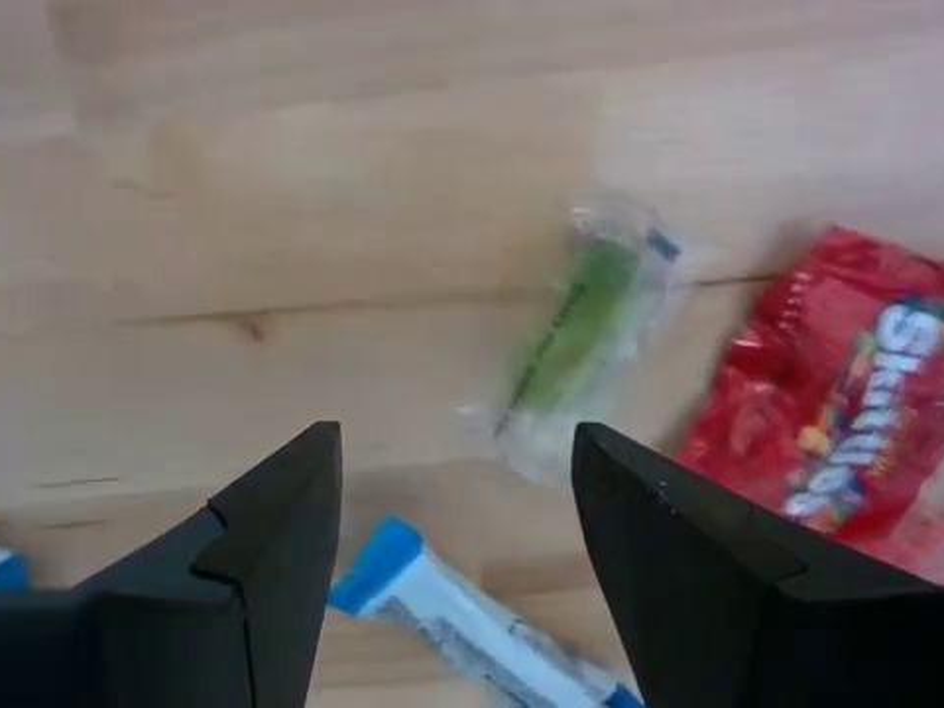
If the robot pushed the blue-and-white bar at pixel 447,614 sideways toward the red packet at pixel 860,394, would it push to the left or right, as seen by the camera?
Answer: right
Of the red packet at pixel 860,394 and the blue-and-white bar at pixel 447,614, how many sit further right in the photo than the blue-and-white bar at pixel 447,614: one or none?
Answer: one
